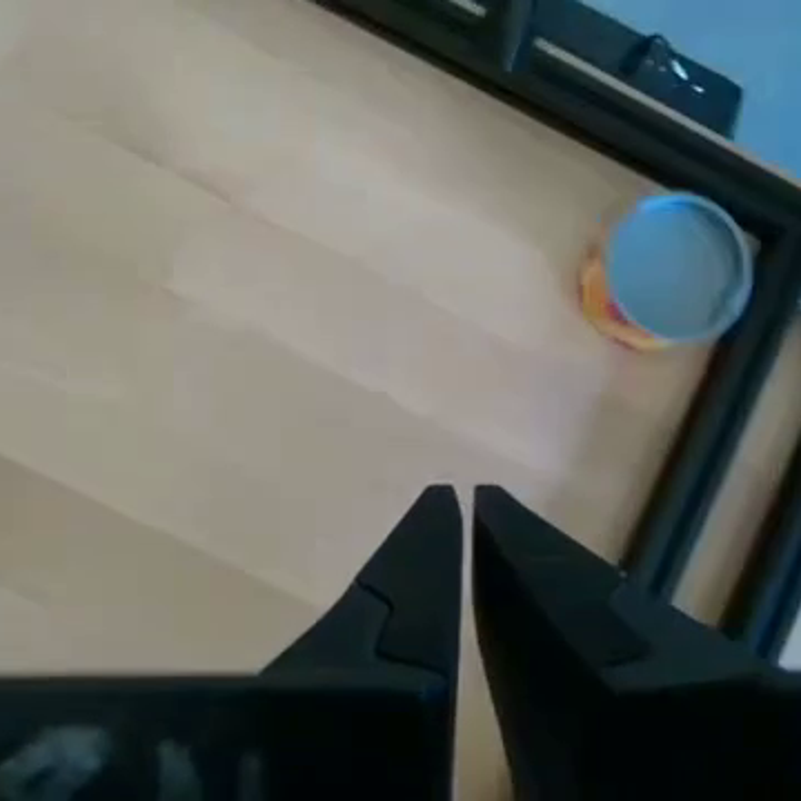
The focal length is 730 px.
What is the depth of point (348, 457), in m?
0.318
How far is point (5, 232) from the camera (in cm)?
30.8
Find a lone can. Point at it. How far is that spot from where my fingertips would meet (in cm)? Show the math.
Where the fingertips would meet: at (458, 523), depth ~ 10.9 cm
Lone can: at (670, 272), depth ~ 30.7 cm
Ahead = object depth - fingertip depth = 30.7 - 10.9 = 19.8 cm
Right of the fingertips ~ 11.0 cm
Down from the fingertips ~ -7.3 cm
Total distance = sqrt(ahead**2 + right**2 + down**2) = sqrt(19.8**2 + 11.0**2 + (-7.3)**2) = 23.8 cm
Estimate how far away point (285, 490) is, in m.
0.315
